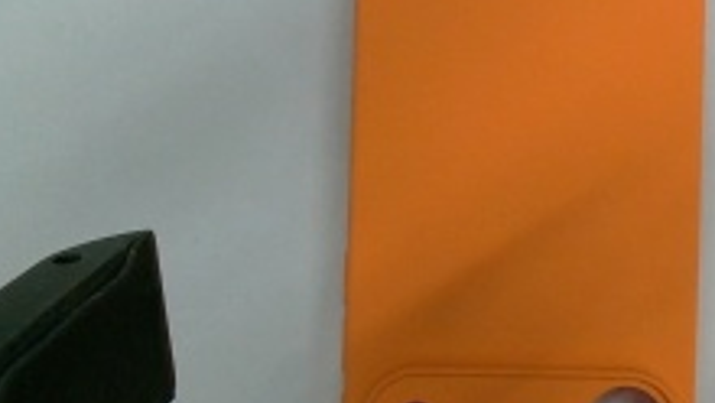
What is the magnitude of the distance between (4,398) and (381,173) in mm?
97

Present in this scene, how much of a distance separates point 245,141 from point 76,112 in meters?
0.038

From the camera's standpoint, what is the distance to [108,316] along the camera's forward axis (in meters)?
0.081

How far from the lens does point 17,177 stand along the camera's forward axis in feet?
0.564

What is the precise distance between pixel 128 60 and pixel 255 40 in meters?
0.029

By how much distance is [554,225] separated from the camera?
0.146 metres

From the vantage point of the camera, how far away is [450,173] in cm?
15.0

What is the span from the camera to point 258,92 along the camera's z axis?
167 mm

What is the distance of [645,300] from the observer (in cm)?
14.3

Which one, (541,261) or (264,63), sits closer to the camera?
(541,261)

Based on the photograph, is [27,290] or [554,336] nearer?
[27,290]

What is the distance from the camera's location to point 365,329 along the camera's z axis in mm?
149

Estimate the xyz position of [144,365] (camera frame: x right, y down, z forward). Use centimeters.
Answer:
(-2.5, 2.0, 8.7)

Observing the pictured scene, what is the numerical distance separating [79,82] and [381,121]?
0.070 m

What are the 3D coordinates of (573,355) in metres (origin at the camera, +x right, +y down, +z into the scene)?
(0.046, 0.033, 0.144)

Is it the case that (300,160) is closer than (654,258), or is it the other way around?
(654,258)

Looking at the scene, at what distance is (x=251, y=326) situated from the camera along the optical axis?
0.164 metres

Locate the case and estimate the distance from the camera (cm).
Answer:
(518, 160), 14.8 cm
